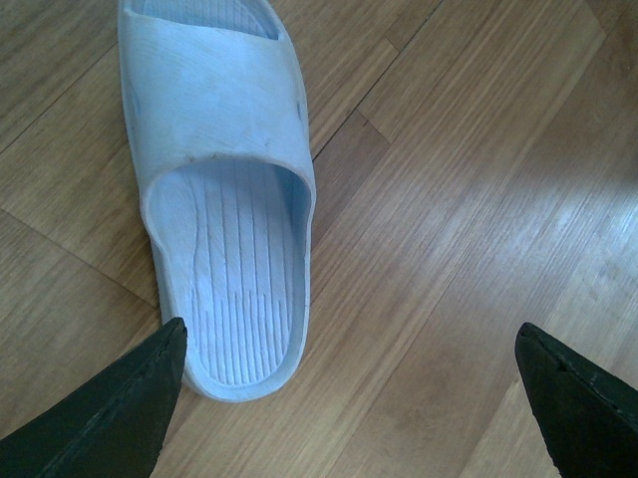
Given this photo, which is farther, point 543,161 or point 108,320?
point 543,161

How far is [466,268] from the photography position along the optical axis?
0.306 meters

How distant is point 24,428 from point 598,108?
0.469 meters

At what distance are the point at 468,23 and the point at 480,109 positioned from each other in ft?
0.218

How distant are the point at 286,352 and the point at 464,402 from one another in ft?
0.539

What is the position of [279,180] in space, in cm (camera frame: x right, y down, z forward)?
(-2.3, -3.6, 23.0)

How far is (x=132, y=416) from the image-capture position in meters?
0.074

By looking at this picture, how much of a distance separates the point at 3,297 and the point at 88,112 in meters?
0.101

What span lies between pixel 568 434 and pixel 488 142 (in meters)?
0.276

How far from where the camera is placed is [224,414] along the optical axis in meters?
0.232

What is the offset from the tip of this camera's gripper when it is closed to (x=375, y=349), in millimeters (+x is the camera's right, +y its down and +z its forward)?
(31, 51, 174)

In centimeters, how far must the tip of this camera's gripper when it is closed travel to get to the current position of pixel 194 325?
13.2

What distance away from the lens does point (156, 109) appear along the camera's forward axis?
0.564 ft

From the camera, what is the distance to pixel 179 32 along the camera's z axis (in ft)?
0.598

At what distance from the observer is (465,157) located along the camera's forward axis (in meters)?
0.305

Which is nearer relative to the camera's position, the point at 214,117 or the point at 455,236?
the point at 214,117

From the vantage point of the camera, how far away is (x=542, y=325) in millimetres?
342

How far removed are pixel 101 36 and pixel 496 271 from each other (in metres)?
0.311

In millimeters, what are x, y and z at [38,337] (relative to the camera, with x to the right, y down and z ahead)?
(-140, 47, 196)

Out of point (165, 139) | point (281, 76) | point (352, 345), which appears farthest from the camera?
point (352, 345)

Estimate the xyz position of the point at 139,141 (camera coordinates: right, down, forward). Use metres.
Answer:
(-0.081, -0.046, 0.178)

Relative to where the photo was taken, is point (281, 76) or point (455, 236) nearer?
point (281, 76)

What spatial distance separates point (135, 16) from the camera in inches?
7.23

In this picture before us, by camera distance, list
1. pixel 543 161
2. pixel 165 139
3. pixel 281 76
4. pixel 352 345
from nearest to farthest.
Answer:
pixel 165 139, pixel 281 76, pixel 352 345, pixel 543 161

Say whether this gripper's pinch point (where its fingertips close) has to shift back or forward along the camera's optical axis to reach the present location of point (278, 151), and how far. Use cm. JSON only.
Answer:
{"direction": "forward", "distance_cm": 8.2}

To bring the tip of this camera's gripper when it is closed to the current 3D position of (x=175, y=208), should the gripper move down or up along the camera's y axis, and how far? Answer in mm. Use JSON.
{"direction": "up", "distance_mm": 40}

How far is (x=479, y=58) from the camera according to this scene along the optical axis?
311 mm
